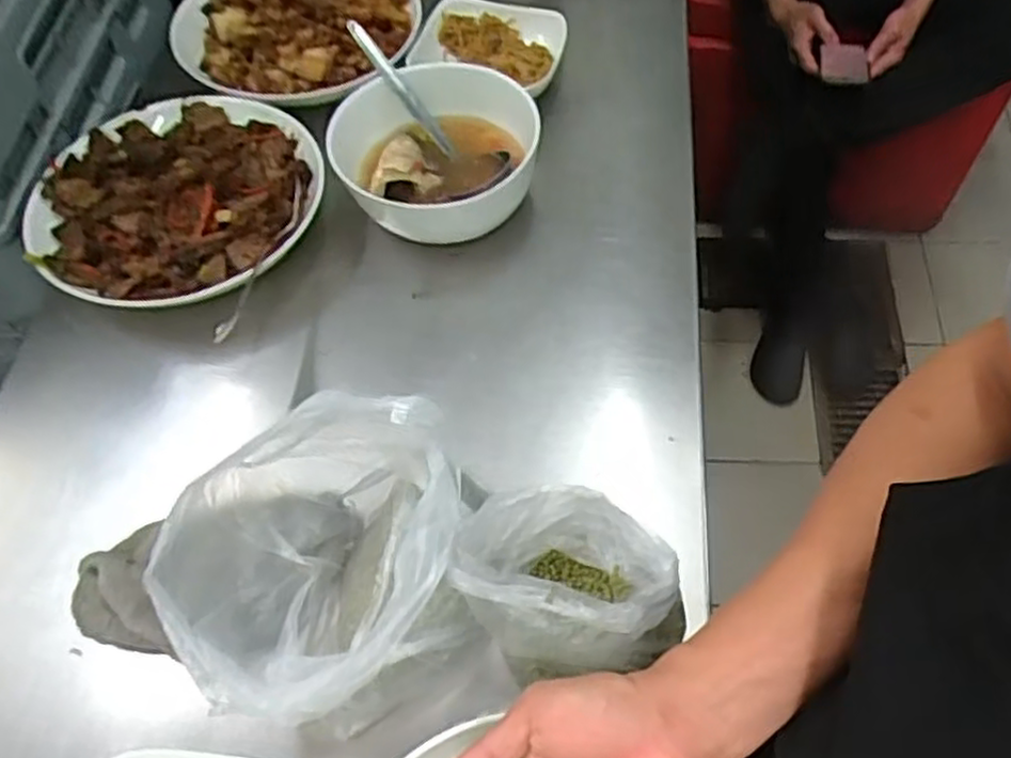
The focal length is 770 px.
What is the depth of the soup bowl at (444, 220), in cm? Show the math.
Opposite edges: (326, 150), (537, 150)
Actual size ≈ 19.7 cm
Size in pixels = 537 - 326 = 211 px
Distance = focal length · actual size / size in pixels = 770 · 19.7 / 211 = 71.9 cm
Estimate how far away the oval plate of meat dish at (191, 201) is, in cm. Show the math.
Opposite edges: (24, 255), (322, 154)
Actual size ≈ 28.7 cm
Size in pixels = √((322 - 24)² + (255 - 154)²) = 315 px
Distance = focal length · actual size / size in pixels = 770 · 28.7 / 315 = 70.2 cm
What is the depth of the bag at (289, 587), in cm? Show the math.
Opposite edges: (320, 392), (320, 737)
Actual size ≈ 23.0 cm
Size in pixels = 737 - 392 = 345 px
Distance = focal length · actual size / size in pixels = 770 · 23.0 / 345 = 51.3 cm
